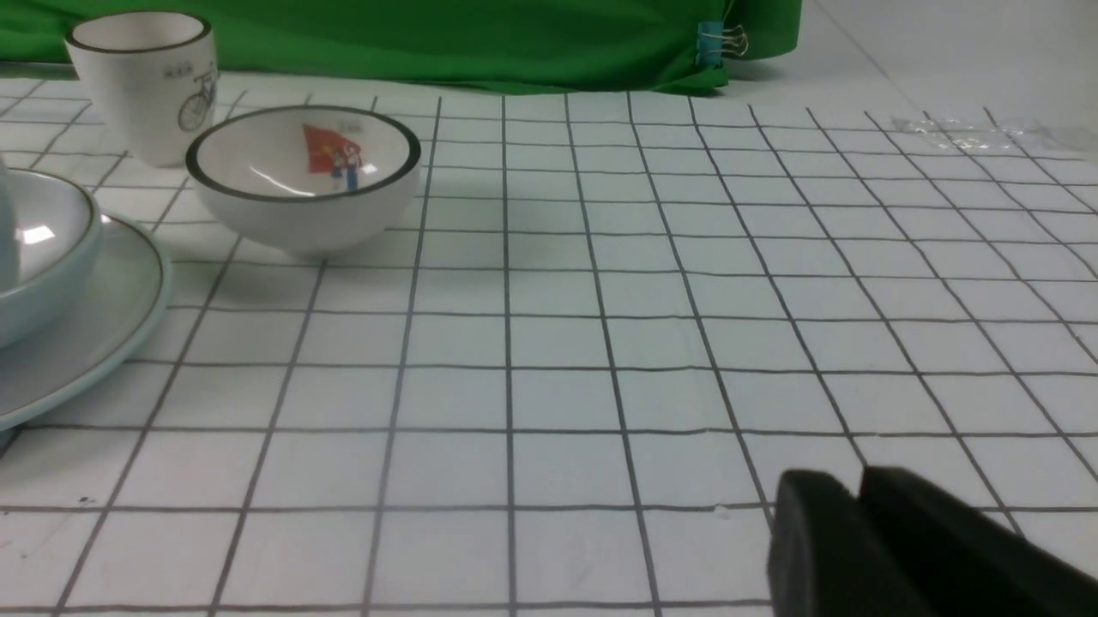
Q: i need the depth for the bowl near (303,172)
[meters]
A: Somewhere near 0.438 m.
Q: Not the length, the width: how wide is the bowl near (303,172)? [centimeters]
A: Close to 10.5 cm.
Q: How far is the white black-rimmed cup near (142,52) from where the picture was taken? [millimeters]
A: The camera is 446 mm from the white black-rimmed cup near (142,52).
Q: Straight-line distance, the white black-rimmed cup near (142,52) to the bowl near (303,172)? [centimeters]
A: Somewhere around 11.7 cm.
